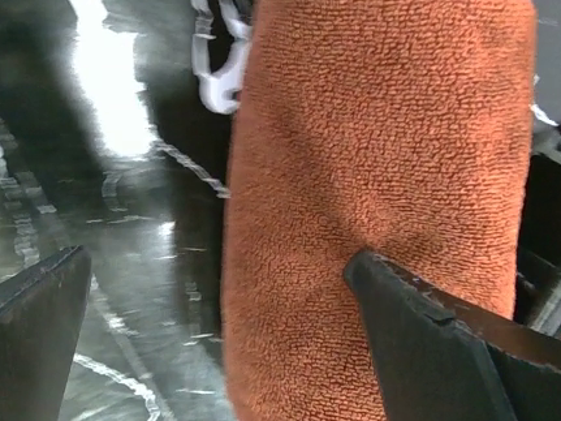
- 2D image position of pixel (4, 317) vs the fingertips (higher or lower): lower
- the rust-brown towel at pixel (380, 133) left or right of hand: right
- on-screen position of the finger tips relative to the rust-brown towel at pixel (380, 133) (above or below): below
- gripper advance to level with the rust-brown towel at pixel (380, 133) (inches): 0.7
